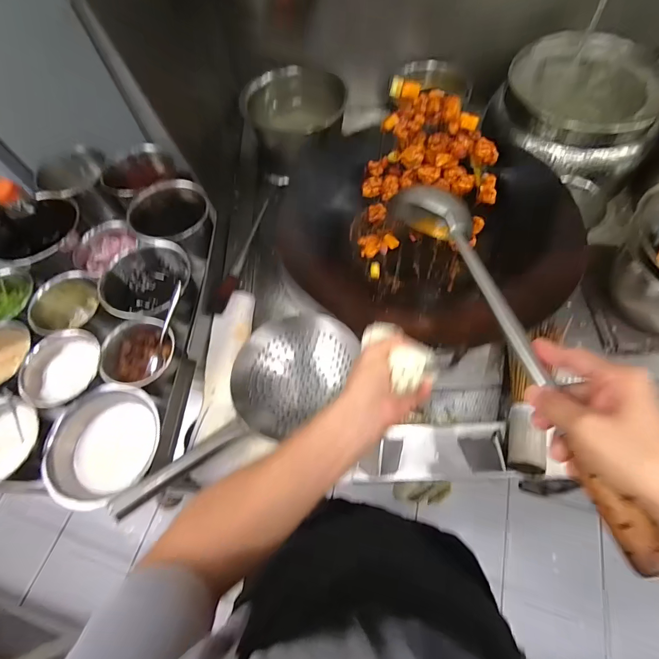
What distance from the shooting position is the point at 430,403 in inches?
25.19

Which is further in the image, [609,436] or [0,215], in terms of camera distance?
[0,215]

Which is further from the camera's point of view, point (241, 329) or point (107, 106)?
point (107, 106)

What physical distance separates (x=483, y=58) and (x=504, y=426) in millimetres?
1048

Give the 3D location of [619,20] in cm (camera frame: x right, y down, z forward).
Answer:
(85.8, -91.4, 103.2)

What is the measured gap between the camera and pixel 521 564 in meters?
1.11

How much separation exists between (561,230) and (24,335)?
2.987ft

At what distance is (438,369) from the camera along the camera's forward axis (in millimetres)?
397

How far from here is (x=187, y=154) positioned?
2.548 ft

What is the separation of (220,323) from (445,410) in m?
0.45

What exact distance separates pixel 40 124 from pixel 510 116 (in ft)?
3.37

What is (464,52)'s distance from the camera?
1.00 metres

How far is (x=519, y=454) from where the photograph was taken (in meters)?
0.50

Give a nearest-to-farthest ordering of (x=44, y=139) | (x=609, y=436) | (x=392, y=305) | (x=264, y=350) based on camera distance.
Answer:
(x=609, y=436), (x=392, y=305), (x=264, y=350), (x=44, y=139)

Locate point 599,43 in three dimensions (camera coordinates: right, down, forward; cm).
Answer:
(55.1, -58.5, 71.4)

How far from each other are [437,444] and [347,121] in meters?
0.88

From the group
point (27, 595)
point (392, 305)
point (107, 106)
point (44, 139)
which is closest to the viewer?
point (392, 305)

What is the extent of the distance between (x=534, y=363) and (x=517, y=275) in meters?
0.27

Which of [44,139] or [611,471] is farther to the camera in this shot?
[44,139]

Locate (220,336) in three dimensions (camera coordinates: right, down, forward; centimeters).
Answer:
(-20.5, 1.3, 65.6)

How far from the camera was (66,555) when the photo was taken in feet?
3.99

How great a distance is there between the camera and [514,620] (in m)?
1.07

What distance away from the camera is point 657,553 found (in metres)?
0.23
